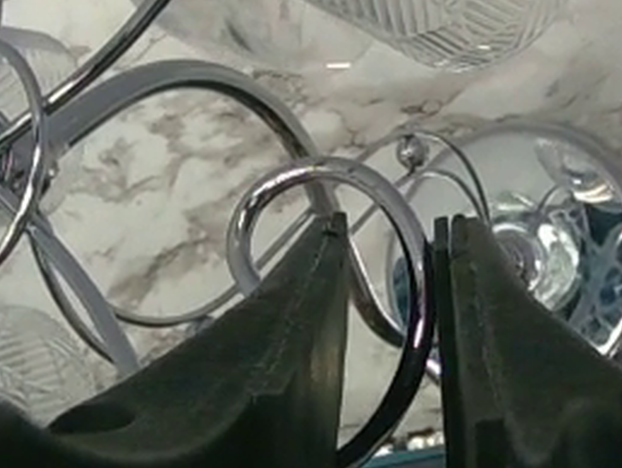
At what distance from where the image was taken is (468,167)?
48.3 centimetres

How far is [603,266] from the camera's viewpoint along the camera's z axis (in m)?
0.436

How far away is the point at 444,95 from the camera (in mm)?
515

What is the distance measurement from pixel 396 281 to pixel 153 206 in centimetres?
20.2

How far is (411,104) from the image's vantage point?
0.526 meters

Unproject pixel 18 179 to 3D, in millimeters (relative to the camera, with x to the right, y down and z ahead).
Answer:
(-63, -12, 216)

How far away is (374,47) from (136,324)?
0.231 meters

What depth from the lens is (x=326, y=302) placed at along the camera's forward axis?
0.389 feet

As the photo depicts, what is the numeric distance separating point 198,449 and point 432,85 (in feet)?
1.543

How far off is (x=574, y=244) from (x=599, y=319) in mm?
37

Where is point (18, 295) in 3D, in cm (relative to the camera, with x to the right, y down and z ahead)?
(-19.7, 3.9, 68.7)

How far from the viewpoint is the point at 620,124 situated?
0.456 meters

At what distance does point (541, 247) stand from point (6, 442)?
430 millimetres

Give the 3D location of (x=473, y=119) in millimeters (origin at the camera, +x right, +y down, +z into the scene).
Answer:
(88, -62, 504)

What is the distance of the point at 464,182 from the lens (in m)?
0.482

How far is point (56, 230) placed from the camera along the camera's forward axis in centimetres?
67.8

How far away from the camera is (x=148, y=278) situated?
24.62 inches
